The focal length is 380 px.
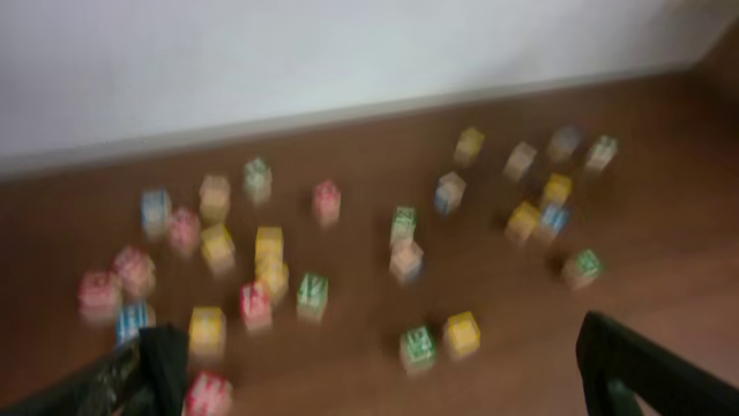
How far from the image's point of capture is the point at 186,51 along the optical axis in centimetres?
51.5

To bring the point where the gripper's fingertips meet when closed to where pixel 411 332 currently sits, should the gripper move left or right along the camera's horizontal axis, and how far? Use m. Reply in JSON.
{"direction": "right", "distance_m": 0.052}

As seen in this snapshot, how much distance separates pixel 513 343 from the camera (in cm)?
46.1

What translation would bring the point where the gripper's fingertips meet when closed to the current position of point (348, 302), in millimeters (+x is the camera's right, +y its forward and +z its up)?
(-27, 384, -85)

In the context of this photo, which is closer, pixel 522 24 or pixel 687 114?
pixel 522 24

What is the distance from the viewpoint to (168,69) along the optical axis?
527 mm

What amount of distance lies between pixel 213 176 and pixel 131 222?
131mm

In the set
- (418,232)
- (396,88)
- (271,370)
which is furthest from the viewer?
(396,88)

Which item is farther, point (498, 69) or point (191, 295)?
point (498, 69)

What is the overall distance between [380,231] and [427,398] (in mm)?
226

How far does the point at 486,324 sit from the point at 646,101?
0.66 meters

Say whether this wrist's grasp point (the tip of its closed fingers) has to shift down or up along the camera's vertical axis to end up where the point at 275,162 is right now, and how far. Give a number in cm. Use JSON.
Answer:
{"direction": "up", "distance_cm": 11.0}

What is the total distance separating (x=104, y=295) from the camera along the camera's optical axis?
0.43 meters

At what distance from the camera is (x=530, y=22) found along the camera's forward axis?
653mm

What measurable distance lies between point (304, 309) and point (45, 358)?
0.29m

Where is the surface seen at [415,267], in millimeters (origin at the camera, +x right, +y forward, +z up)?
(58, 485, -76)

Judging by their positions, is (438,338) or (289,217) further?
(289,217)

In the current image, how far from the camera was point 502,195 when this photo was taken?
60.3 cm

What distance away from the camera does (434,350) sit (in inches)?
17.59

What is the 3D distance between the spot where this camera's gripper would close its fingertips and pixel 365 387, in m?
0.36

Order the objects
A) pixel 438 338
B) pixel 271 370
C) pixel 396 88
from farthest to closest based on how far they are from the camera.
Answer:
pixel 396 88 → pixel 438 338 → pixel 271 370

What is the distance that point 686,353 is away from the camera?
1.536 ft

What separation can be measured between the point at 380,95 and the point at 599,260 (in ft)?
1.46

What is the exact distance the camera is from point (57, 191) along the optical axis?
55.1 cm

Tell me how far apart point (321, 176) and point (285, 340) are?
0.861ft

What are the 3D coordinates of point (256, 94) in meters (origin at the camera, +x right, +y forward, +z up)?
(-0.182, 0.603, 0.185)

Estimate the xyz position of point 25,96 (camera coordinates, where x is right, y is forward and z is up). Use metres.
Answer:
(-0.461, 0.498, 0.151)
